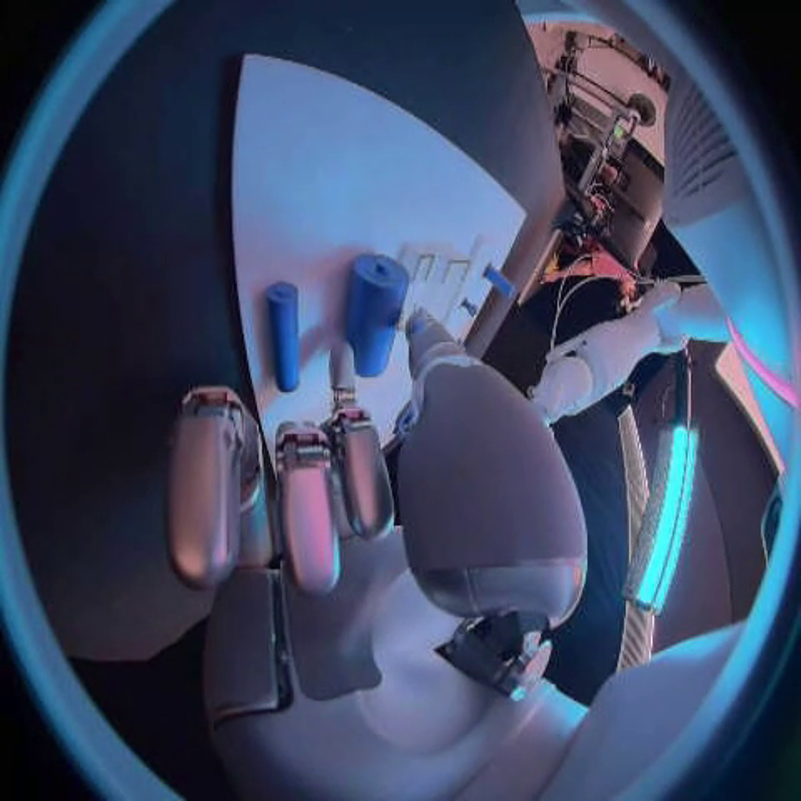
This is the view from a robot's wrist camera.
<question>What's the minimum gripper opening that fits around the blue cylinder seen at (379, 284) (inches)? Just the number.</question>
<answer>1.2</answer>
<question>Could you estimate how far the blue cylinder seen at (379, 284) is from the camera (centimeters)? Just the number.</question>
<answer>11.0</answer>
